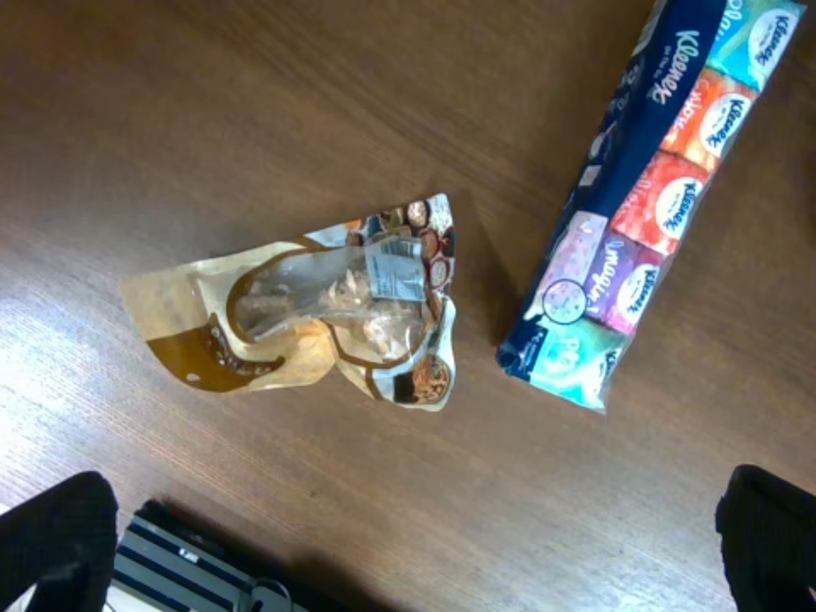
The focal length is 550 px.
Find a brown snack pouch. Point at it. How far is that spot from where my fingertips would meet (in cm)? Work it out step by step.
Where the fingertips would meet: pixel (438, 503), depth ≈ 9.5 cm
Brown snack pouch: pixel (323, 300), depth ≈ 36.0 cm
Ahead = object depth - fingertip depth = 36.0 - 9.5 = 26.5 cm
Right of the fingertips ≈ -7.7 cm
Down from the fingertips ≈ -3.9 cm
Distance = √(ahead² + right² + down²) = √(26.5² + (-7.7)² + (-3.9)²) = 27.9 cm
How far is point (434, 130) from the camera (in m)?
0.375
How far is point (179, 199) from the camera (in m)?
0.384
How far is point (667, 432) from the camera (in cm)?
40.4
